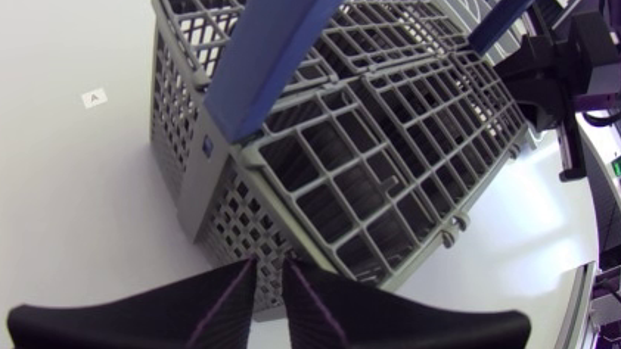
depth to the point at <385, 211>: 116 millimetres
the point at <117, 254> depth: 172 millimetres
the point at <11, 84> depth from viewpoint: 175 millimetres
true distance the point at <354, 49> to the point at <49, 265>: 209 millimetres
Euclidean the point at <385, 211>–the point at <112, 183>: 170 millimetres
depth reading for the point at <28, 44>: 194 millimetres
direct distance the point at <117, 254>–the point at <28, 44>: 204 millimetres
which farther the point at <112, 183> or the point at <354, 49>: the point at <112, 183>
